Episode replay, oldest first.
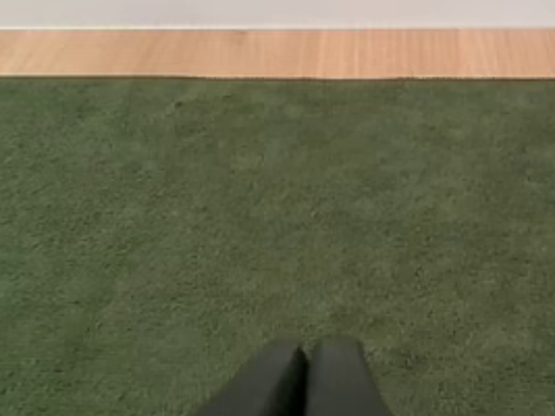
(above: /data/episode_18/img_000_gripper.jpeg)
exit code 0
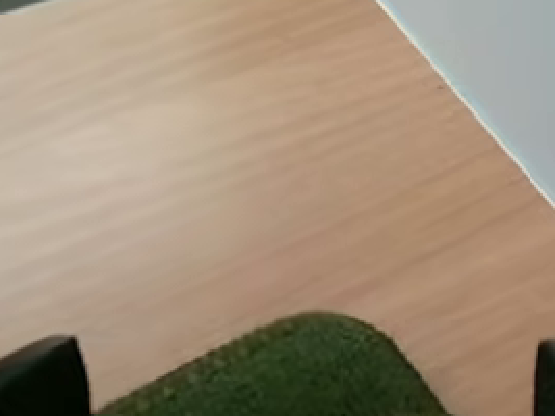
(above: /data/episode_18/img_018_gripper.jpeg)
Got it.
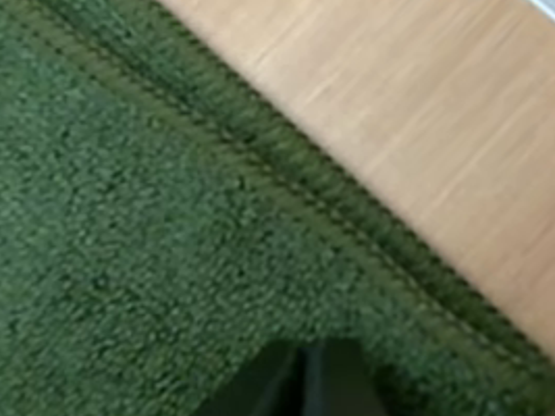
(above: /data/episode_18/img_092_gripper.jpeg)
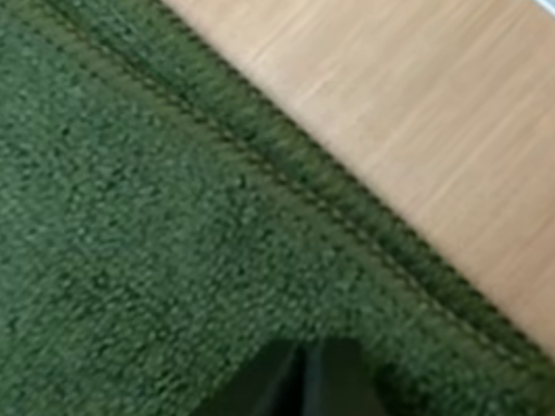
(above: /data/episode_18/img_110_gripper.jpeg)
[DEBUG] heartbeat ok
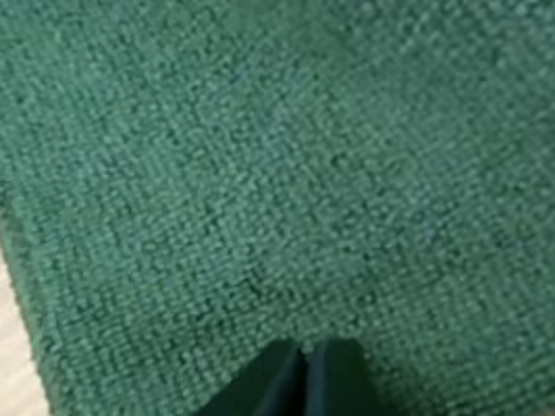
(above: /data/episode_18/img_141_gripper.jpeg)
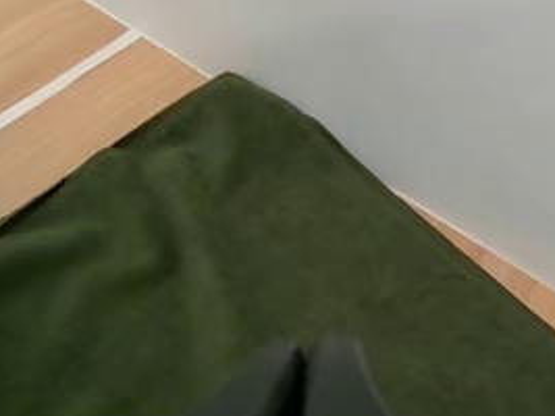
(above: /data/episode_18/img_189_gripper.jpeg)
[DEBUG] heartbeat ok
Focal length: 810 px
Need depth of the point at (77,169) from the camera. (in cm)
58.7

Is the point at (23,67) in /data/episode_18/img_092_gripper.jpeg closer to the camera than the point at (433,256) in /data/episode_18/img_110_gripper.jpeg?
No

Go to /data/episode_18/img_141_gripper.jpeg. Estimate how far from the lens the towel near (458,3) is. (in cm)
10.6

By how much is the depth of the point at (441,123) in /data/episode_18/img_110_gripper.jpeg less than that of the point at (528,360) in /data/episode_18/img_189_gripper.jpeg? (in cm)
38.8

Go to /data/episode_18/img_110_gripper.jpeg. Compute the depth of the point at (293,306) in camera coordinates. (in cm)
12.4

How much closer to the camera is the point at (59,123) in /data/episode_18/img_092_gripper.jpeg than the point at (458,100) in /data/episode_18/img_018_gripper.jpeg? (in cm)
9.9

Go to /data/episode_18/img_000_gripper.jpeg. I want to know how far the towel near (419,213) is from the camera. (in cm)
33.1

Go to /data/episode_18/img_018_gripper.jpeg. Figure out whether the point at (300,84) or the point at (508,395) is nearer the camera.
point at (508,395)

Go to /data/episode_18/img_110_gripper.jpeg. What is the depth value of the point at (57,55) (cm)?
14.5

